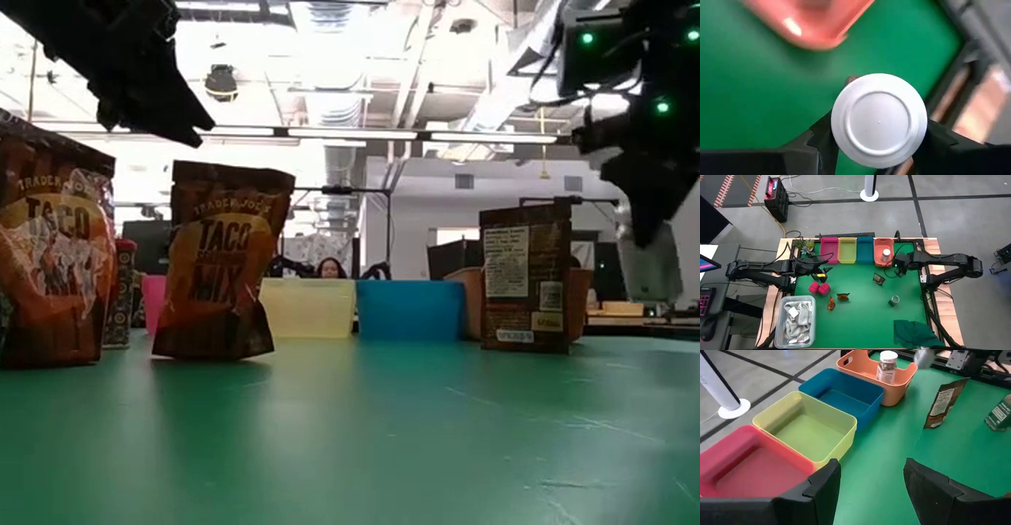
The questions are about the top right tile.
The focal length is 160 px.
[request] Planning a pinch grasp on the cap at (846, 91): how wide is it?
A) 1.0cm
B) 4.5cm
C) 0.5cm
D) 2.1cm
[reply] B) 4.5cm
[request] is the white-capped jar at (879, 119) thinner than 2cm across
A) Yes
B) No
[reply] B) No
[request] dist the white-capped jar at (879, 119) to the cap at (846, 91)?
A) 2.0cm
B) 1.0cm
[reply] A) 2.0cm
